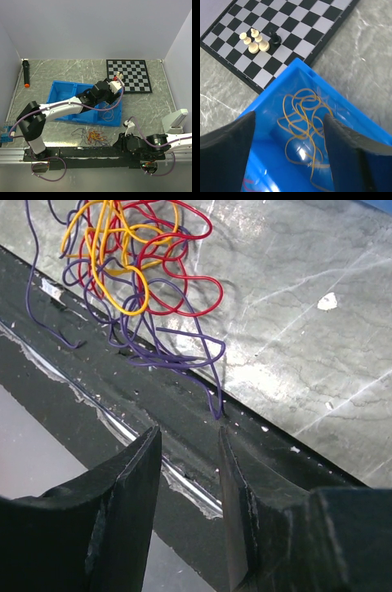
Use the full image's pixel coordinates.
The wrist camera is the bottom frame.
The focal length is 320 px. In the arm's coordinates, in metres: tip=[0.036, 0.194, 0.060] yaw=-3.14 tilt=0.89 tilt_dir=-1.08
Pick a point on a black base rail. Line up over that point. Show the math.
Black base rail: at (137, 421)
Going straight down, the gripper lands at: (239, 415)
Gap right in the picture ≈ -0.080 m
Gap up in the picture ≈ -0.011 m
Picture right, in the arm's axes = (cos(yaw), sin(yaw)) = (cos(-3.14), sin(-3.14)) = (-1.000, -0.002)
Picture up, in the arm's axes = (-sin(yaw), cos(yaw)) = (0.002, -1.000)
Move = gap right × picture right + gap up × picture up = -0.080 × (-1.000, -0.002) + (-0.011) × (0.002, -1.000) = (0.080, 0.011) m
Goal = tip + move = (0.036, 0.194) + (0.080, 0.011) = (0.116, 0.205) m
Distance to move = √(0.080² + 0.011²) = 0.081 m
Lined up before moving (within 0.02 m)? 0.081 ≥ 0.02, so no
